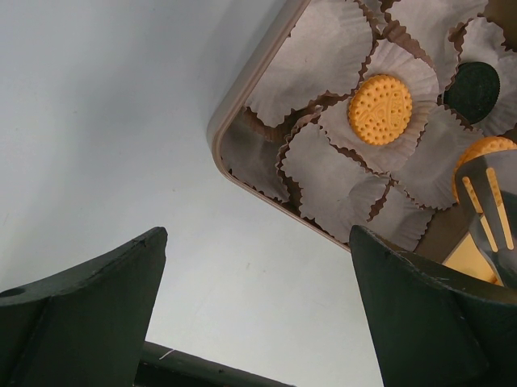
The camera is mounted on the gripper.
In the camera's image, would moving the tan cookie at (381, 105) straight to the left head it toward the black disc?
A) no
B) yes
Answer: A
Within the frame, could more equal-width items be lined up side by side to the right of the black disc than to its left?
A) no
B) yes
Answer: A
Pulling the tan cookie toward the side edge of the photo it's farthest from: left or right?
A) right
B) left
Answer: B
